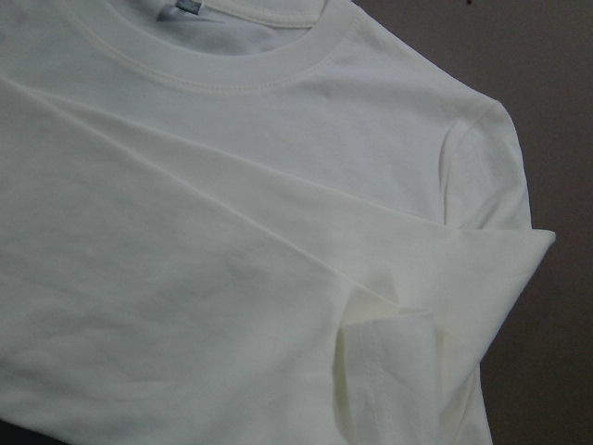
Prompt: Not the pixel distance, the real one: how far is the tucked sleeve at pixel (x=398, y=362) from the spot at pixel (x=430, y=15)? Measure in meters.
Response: Looks like 0.244 meters.

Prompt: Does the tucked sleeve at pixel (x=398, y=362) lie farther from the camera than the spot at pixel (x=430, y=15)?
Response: no

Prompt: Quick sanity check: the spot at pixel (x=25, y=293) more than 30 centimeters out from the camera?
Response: no

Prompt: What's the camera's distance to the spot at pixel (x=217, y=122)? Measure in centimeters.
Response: It's roughly 24.8 centimeters from the lens.

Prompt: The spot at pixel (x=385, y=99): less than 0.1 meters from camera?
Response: no

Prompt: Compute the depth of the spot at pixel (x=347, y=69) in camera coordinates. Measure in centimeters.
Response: It's about 28.2 centimeters away.

